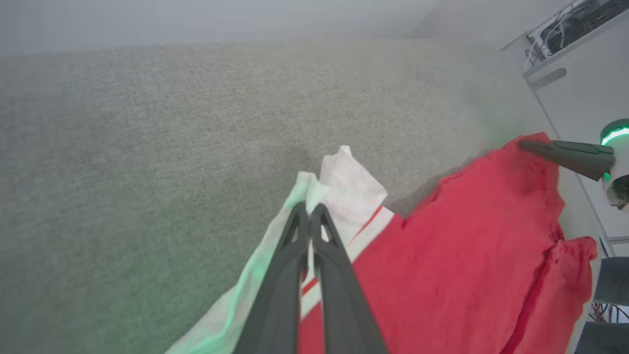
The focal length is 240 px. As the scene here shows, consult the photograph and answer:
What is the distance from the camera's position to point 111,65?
0.533 ft

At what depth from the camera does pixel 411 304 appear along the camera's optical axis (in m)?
0.170

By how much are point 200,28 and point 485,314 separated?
42.9 cm

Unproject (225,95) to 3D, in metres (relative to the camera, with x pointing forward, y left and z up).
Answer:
(0.193, 0.072, 0.060)

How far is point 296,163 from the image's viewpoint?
192 mm

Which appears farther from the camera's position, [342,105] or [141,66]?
[342,105]

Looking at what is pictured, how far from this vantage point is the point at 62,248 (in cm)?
11.9

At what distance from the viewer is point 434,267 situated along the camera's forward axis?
192 mm

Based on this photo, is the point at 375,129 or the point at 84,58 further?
the point at 375,129

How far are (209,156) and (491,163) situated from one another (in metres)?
0.294

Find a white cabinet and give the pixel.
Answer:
(575, 98)

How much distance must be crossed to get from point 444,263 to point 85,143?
0.885 ft

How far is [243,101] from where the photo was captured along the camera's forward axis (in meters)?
0.198

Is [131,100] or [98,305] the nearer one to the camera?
[98,305]

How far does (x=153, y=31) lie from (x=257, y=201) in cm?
26.9

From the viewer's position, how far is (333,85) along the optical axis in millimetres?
245

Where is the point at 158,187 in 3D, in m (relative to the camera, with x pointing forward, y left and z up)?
(0.148, 0.097, -0.011)

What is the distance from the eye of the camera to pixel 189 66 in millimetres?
187
